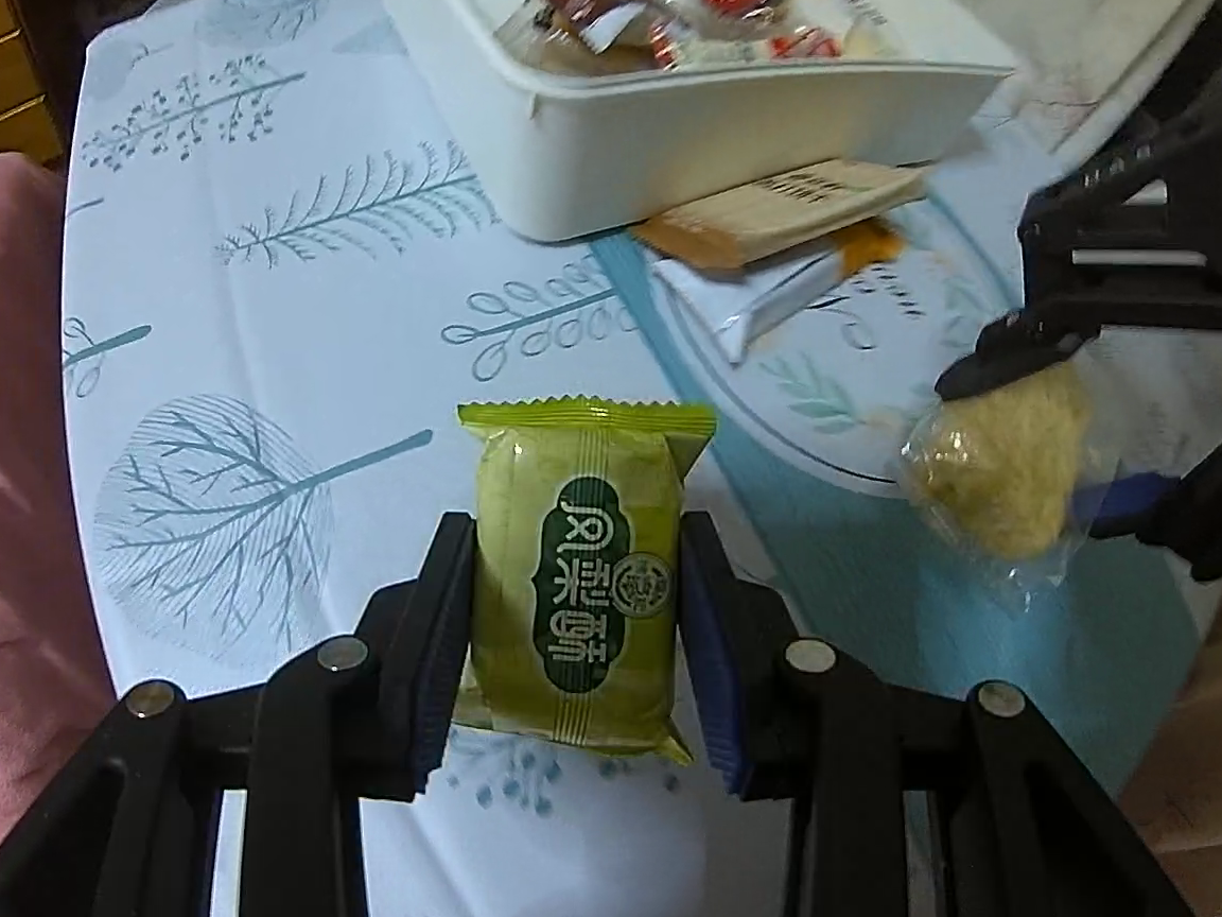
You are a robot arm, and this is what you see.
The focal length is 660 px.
Operator: Find the true width of the dark green label. Report lengths in mm. Answer in a sentence.
Robot: The true width of the dark green label is 13mm.
Operator: Estimate the camera's range to the white plastic storage bin. Report lengths in mm. Answer in a sentence.
Robot: From the lens, the white plastic storage bin is about 217mm away.
Operator: Is the beige cracker packet located at x=767, y=215 farther from the camera than the dark green label, or is it the other way around? Answer in a sentence.
Robot: Depth comparison of the beige cracker packet located at x=767, y=215 and the dark green label: the farther is the beige cracker packet.
